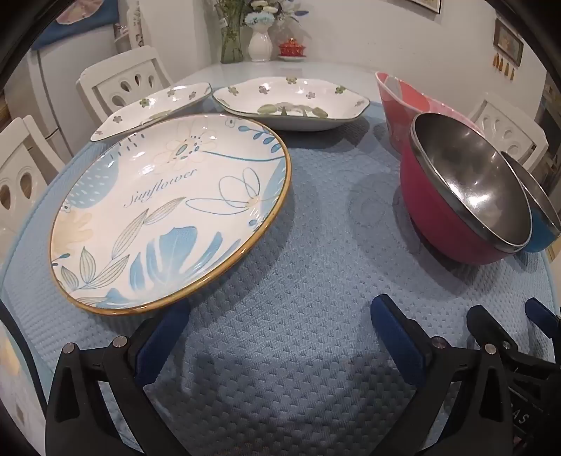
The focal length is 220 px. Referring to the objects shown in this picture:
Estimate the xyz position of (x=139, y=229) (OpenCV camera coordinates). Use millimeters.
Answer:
(-96, -3, 126)

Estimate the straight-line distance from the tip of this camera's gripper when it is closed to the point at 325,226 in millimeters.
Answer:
50

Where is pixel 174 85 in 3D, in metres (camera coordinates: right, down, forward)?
(-0.301, -0.433, 0.457)

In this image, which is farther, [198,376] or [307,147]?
[307,147]

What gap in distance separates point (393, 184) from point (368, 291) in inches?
4.09

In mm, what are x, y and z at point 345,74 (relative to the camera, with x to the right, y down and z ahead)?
(202, -483, 493)

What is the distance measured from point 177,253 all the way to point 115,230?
62 millimetres

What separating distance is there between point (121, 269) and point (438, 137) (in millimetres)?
239

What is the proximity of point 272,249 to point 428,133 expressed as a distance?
13.9 centimetres

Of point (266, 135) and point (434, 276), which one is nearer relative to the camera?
point (434, 276)

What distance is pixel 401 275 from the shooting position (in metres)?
0.112

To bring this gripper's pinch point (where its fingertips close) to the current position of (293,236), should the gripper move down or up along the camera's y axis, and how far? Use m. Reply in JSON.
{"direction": "up", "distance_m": 0.033}

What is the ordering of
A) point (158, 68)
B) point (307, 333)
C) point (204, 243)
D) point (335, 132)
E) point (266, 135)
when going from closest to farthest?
1. point (307, 333)
2. point (204, 243)
3. point (266, 135)
4. point (335, 132)
5. point (158, 68)

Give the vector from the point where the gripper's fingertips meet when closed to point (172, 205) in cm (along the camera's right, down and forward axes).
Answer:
(-7.6, -5.6, 0.9)

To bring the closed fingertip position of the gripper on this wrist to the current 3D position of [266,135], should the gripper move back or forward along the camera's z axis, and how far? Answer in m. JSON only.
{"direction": "forward", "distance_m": 0.025}

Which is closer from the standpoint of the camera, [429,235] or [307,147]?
[429,235]

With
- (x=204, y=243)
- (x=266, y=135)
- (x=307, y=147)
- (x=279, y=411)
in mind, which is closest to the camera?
(x=279, y=411)

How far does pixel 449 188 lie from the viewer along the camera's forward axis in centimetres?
7.8

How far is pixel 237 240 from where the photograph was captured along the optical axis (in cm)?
10.8

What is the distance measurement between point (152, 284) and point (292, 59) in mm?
842

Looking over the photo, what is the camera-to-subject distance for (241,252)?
9.1 centimetres

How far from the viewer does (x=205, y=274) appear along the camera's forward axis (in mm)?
85

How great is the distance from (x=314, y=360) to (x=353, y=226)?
0.281 ft

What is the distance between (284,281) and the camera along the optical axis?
11.2 cm

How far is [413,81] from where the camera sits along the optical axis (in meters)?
0.609

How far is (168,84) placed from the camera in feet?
1.723

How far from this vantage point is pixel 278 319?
0.100m
